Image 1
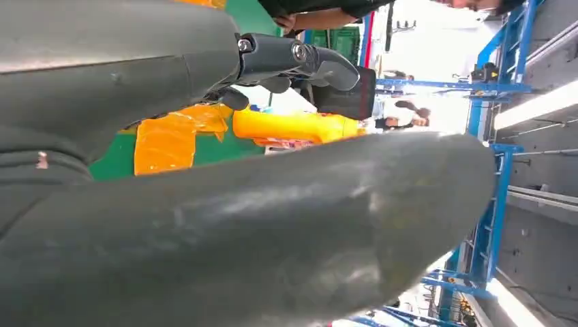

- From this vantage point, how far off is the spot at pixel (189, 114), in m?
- The spot at pixel (189, 114) is at a depth of 0.478 metres.
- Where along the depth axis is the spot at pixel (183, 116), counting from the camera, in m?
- The distance between the lens and the spot at pixel (183, 116) is 0.460 metres.
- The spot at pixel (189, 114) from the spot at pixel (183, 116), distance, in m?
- The distance of the spot at pixel (189, 114) from the spot at pixel (183, 116) is about 0.020 metres.
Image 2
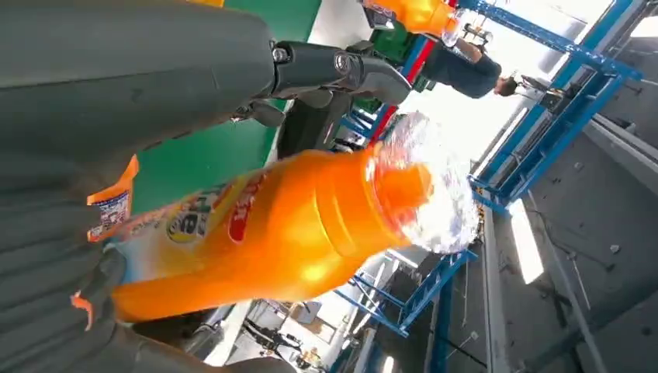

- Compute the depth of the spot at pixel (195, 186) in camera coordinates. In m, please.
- From where the picture was taken, the spot at pixel (195, 186) is about 0.666 metres away.
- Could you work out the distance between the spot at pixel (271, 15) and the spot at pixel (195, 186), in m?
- The segment joining the spot at pixel (271, 15) and the spot at pixel (195, 186) has a length of 0.352 metres.
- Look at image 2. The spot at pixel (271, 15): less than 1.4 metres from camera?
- yep
